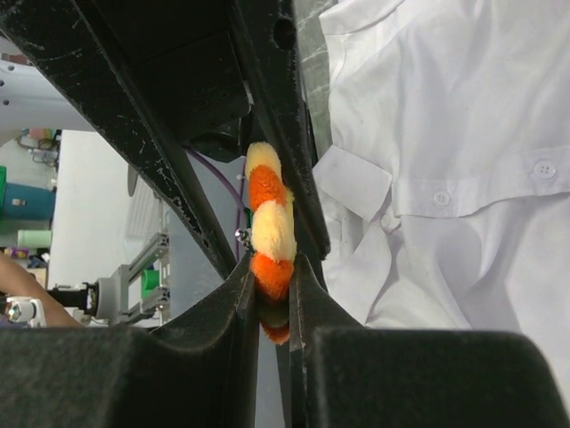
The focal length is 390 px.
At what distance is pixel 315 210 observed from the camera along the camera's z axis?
14.3 centimetres

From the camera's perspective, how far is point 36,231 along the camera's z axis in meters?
2.47

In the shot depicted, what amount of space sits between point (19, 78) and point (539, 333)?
0.47m

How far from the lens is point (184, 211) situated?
0.13 m

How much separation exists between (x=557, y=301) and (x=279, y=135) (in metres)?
0.20

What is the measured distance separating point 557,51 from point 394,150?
0.411ft

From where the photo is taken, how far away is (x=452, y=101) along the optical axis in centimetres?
29.0

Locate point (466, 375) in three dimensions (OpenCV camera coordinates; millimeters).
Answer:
(14, 13, 30)

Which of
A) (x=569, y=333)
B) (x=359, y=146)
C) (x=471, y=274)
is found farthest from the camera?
(x=359, y=146)

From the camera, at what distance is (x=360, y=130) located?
36.9 cm

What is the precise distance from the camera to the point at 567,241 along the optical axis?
22.4 cm

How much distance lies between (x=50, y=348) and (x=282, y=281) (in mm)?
82

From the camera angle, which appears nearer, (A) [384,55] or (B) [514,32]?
(B) [514,32]

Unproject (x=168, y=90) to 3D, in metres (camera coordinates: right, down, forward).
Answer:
(-0.045, -0.048, 0.150)

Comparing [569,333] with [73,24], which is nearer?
[73,24]

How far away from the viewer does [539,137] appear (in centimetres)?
23.4

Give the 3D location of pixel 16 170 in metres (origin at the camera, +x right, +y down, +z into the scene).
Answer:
(-1.804, -0.290, 2.602)

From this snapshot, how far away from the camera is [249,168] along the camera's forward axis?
129mm

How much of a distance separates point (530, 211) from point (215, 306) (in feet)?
0.75

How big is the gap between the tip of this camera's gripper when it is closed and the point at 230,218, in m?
0.43

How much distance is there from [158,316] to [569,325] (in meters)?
0.87

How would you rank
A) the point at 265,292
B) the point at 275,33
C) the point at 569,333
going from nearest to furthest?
the point at 265,292 < the point at 275,33 < the point at 569,333

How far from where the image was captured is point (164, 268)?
2.830 ft

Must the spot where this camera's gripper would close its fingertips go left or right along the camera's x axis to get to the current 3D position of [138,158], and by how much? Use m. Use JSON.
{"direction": "left", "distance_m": 0.045}

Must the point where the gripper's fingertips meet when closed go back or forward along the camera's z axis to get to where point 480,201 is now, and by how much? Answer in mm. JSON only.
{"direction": "forward", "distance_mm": 112}

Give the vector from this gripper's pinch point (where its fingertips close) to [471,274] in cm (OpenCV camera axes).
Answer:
(12.8, 2.2, 10.6)

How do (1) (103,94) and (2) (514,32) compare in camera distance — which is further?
(2) (514,32)
